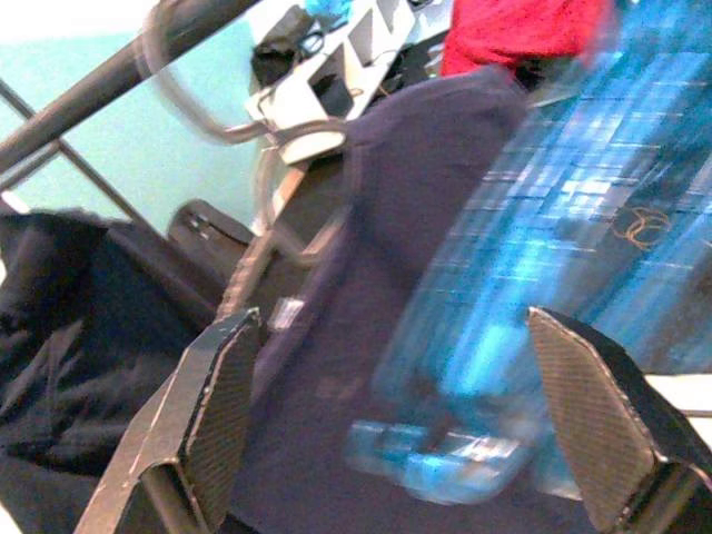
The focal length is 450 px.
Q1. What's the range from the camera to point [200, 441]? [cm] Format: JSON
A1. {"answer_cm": 7.5}

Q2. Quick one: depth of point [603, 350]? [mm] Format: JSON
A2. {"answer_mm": 87}

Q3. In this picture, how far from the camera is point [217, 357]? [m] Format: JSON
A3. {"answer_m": 0.088}

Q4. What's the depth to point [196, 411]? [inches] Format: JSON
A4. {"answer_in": 3.0}

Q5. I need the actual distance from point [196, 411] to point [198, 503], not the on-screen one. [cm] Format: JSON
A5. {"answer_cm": 1.4}

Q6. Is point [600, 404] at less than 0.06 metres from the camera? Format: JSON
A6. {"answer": false}

